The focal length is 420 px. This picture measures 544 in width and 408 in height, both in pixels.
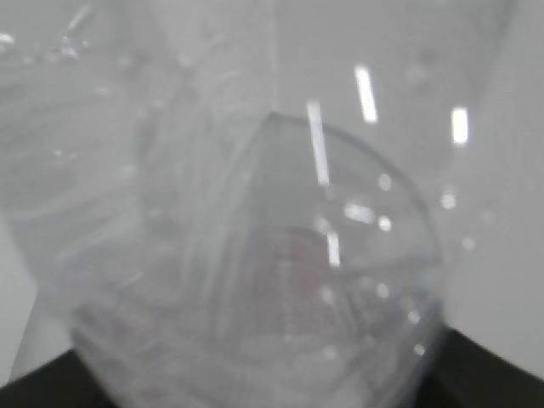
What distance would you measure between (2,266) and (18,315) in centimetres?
6.1

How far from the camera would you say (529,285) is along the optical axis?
289 millimetres

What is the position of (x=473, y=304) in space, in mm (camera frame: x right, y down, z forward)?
(138, 80, 291)

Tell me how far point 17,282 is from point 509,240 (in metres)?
0.45

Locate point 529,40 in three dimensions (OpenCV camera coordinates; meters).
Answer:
(0.197, -0.115, 0.325)

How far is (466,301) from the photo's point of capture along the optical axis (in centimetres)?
29.4

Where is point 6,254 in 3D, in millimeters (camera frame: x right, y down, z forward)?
(-260, 64, 409)

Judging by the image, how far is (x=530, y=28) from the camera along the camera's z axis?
327mm

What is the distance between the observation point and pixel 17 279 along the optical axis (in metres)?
0.42

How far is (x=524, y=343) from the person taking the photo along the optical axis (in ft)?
0.93

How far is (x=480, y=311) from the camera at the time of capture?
0.947 feet

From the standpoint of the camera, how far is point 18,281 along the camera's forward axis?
42.6cm

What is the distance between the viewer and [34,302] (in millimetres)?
454

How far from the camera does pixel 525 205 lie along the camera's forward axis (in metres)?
0.30

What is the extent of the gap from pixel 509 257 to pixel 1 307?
44.4cm
